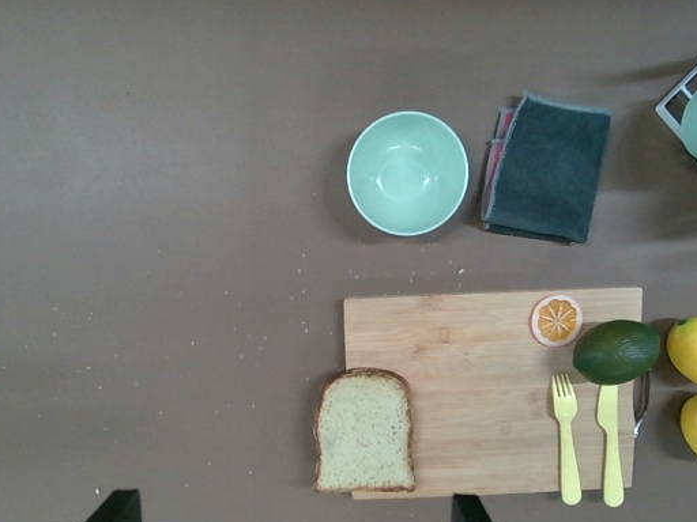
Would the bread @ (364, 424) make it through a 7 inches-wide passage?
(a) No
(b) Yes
b
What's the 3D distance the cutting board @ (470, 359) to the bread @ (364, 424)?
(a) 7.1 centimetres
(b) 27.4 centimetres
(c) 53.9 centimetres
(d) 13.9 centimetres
d
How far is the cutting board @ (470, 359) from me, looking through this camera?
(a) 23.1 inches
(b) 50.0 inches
a
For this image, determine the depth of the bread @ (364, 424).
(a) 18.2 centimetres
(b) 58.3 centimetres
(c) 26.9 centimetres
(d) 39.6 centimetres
b
